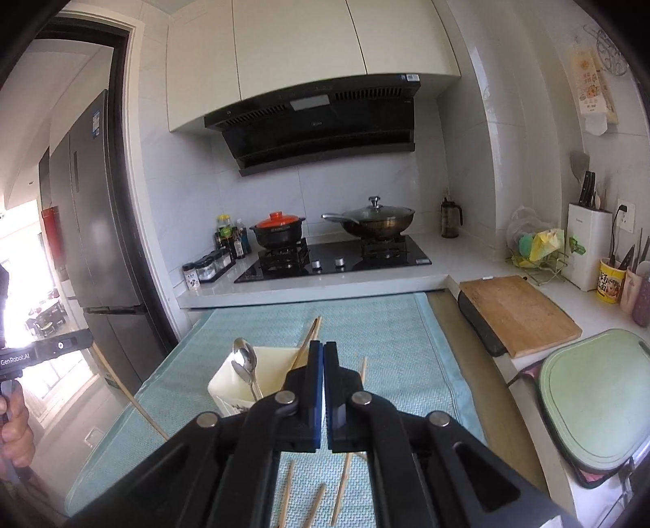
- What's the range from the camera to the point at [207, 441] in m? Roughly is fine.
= 0.05
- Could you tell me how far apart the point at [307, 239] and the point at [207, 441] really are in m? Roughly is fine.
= 1.33
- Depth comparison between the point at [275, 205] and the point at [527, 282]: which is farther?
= point at [275, 205]
